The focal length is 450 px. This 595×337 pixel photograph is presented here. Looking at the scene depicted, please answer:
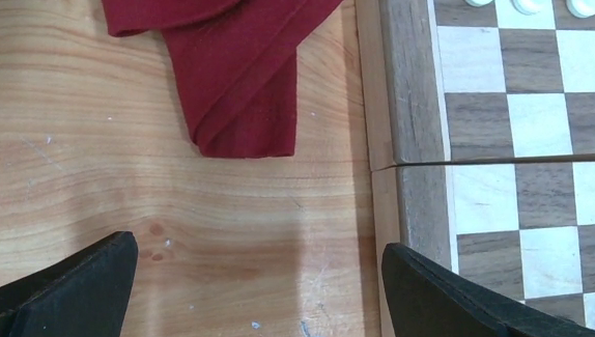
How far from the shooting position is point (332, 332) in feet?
0.645

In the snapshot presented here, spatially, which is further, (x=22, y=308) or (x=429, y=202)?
(x=429, y=202)

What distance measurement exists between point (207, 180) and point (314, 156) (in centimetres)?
4.9

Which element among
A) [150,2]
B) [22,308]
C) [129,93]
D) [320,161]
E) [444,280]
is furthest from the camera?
[320,161]

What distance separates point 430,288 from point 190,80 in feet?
0.387

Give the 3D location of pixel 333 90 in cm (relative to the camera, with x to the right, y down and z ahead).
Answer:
(1.6, -3.6, 21.1)

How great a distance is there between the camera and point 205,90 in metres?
0.173

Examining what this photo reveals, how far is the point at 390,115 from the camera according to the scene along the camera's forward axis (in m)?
0.190

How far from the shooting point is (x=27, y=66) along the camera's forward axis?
0.568 feet

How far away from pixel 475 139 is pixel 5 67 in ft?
0.640

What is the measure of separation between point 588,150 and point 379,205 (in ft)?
0.324

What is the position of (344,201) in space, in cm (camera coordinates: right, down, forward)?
(2.1, 1.5, 20.6)

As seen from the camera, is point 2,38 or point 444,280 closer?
point 444,280

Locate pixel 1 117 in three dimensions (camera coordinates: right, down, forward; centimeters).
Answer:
(-11.7, -2.0, 16.8)

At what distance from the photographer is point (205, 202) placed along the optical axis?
188mm

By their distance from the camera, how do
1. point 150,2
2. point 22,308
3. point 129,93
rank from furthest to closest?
1. point 129,93
2. point 150,2
3. point 22,308

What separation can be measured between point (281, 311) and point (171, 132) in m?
0.090

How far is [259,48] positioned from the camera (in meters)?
0.167

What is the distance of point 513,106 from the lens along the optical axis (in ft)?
0.670

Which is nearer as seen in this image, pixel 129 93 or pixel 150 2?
pixel 150 2

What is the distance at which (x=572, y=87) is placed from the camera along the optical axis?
215 millimetres

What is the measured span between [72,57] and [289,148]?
0.320 feet

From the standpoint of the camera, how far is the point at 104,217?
17.5 centimetres
